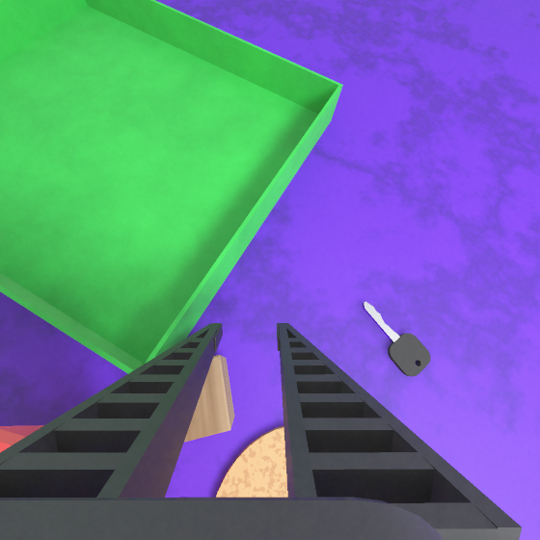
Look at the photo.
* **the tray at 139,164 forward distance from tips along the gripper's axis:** 4.3 inches
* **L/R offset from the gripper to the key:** right: 3.9 inches
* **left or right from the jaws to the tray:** left
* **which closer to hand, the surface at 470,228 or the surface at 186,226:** the surface at 186,226
